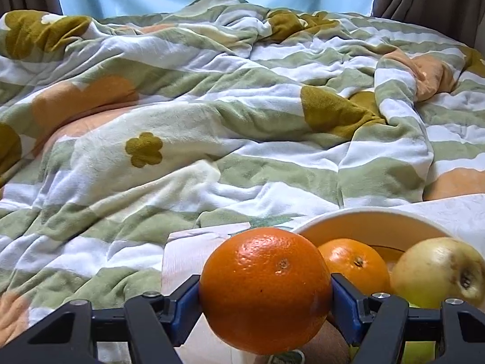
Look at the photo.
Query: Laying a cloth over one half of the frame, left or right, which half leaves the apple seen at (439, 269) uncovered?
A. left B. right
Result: A.
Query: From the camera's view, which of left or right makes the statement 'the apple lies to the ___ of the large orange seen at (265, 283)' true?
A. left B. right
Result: B.
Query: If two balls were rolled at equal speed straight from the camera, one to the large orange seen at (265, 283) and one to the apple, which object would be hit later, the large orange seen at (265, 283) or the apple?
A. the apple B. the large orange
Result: A.
